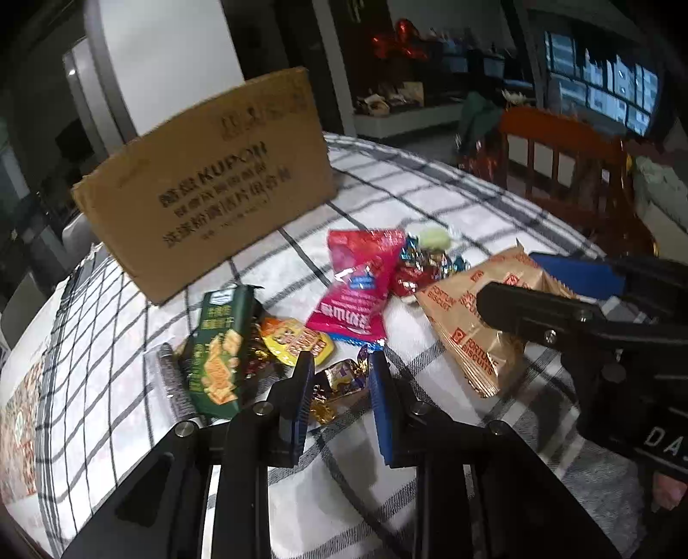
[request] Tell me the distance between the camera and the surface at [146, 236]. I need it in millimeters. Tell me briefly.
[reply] Roughly 180 mm from the viewpoint.
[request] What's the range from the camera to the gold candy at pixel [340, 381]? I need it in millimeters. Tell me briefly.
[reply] Roughly 127 mm from the viewpoint.
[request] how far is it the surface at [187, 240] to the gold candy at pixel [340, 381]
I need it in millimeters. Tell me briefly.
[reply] My estimate is 186 mm.
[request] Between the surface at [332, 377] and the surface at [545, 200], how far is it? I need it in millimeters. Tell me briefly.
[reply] The distance is about 516 mm.
